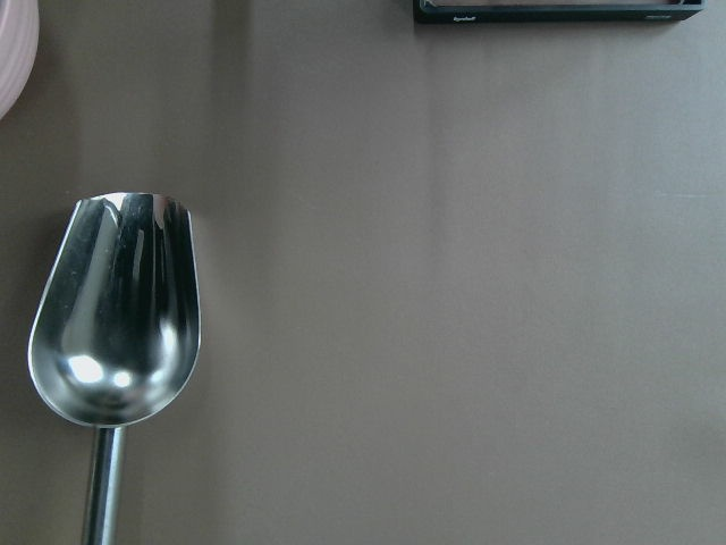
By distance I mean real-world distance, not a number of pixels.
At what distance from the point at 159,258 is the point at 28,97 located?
14.0cm

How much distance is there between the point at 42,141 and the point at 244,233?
0.475 feet

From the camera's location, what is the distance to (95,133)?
0.352 m

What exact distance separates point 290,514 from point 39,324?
20.6 cm

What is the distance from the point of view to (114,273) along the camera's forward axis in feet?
1.095

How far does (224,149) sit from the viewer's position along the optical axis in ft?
1.190

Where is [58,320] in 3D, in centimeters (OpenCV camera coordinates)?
(-18.7, 3.1, 32.1)

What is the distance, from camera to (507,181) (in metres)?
0.387

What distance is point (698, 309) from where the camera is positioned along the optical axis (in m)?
0.404

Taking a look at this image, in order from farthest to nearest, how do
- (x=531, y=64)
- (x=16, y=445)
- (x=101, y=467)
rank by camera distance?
(x=531, y=64)
(x=16, y=445)
(x=101, y=467)

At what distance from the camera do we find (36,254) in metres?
0.347

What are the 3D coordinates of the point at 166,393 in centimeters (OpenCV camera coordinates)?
(-12.4, 7.7, 32.8)

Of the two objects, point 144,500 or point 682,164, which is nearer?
point 144,500

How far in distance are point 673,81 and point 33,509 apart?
55.2 cm

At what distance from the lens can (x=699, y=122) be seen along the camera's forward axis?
1.333 feet

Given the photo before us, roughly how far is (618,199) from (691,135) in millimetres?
79

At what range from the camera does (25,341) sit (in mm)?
346

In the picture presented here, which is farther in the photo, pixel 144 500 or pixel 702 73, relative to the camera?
pixel 702 73

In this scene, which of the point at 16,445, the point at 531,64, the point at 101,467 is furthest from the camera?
the point at 531,64

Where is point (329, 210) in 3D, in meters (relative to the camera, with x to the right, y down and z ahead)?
(-0.025, -0.043, 0.371)

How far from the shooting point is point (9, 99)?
0.301m

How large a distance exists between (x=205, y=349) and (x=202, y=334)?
0.010 m
